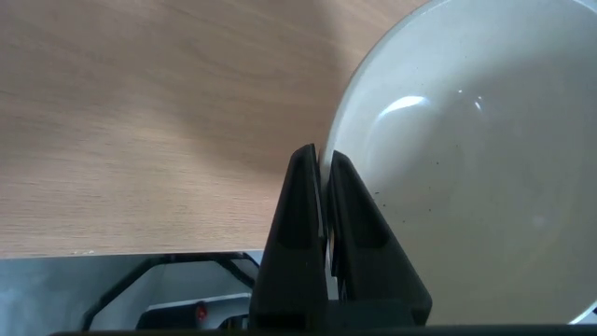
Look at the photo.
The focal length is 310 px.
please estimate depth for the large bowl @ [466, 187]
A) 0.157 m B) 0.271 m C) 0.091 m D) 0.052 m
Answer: A
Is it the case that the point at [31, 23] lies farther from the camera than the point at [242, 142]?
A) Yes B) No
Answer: B
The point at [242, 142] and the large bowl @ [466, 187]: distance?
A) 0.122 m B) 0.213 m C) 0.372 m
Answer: A
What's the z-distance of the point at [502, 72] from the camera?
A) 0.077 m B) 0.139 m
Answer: B
